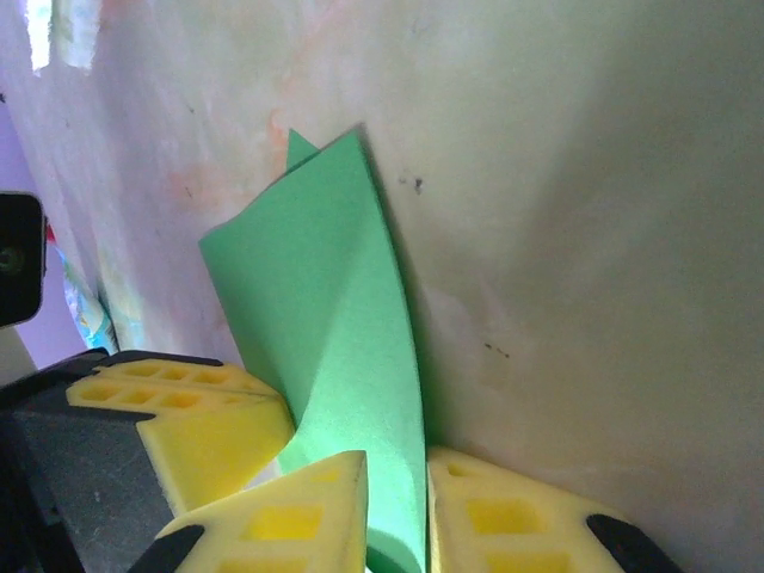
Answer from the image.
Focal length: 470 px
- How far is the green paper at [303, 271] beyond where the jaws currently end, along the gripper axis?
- Close to 3.1 cm.
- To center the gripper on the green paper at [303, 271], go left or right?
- Going by the photo, left.
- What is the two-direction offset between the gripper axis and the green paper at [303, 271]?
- It's 2.1 cm left and 3.0 cm up.
